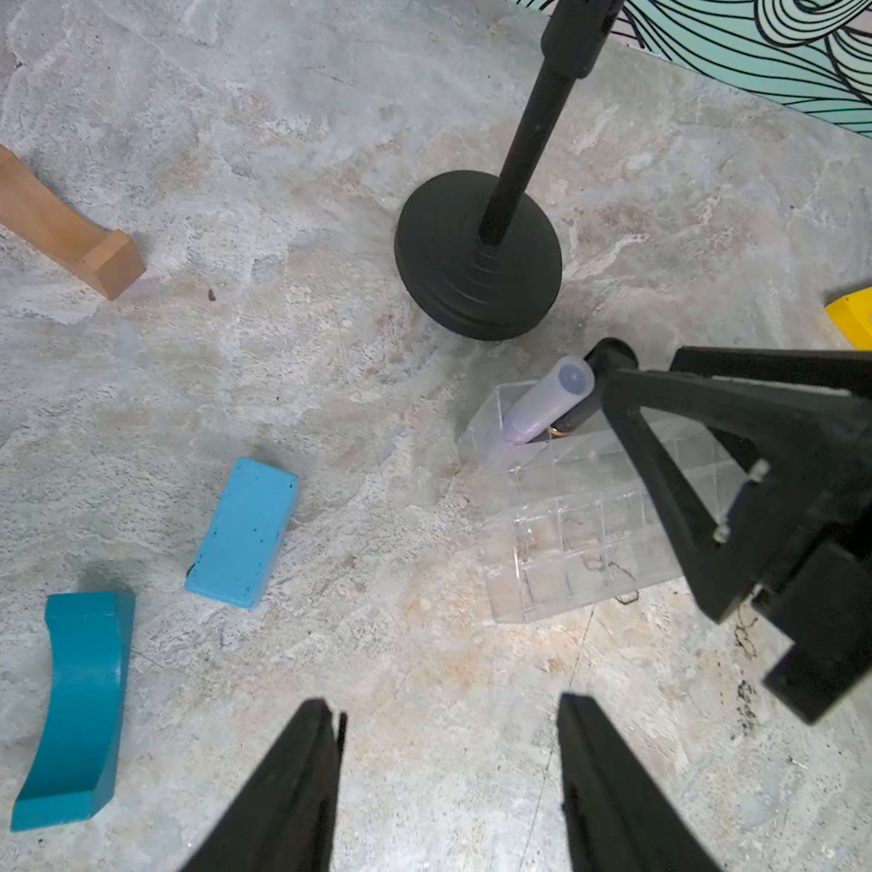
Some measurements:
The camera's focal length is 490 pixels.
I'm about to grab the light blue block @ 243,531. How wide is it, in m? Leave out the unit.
0.031

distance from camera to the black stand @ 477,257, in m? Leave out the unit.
0.300

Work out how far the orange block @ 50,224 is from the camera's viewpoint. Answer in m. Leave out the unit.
0.244

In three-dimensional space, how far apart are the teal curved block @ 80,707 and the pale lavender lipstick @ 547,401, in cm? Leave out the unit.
22.5

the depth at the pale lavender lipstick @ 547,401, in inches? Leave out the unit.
8.3

